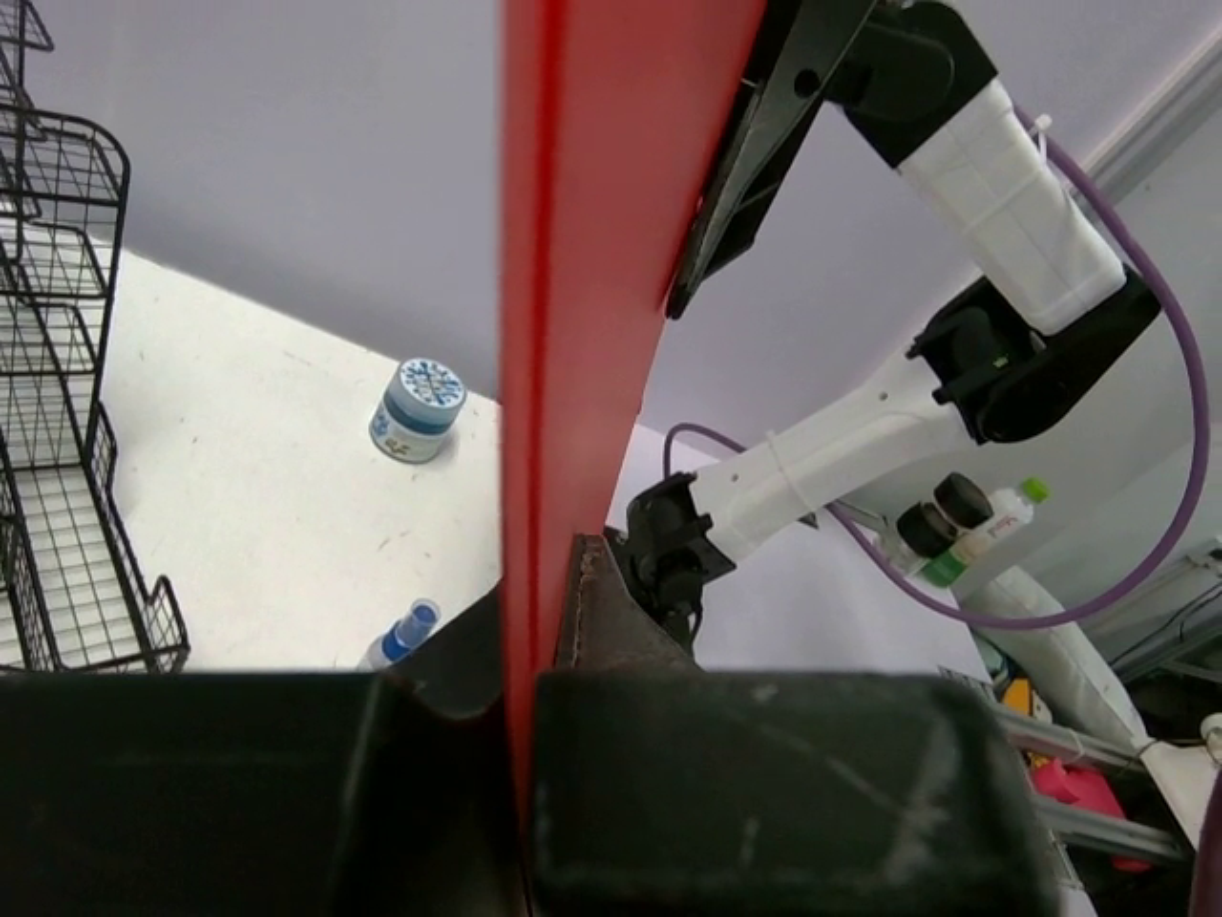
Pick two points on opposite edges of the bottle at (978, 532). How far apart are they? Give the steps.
True span ≈ 18.1 cm
Endpoints: (925, 574), (1041, 484)
Span in the image = √((1041 − 925)² + (574 − 484)²) = 147 px
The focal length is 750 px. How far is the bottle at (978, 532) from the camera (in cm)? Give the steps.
Depth = focal length × true span ÷ span in the image = 750 × 18.1 ÷ 147 = 92.3 cm
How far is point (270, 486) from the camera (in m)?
0.58
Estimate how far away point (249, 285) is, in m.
0.72
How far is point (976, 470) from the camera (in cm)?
101.2
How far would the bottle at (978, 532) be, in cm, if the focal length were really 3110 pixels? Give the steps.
Depth = focal length × true span ÷ span in the image = 3110 × 18.1 ÷ 147 = 382.9 cm
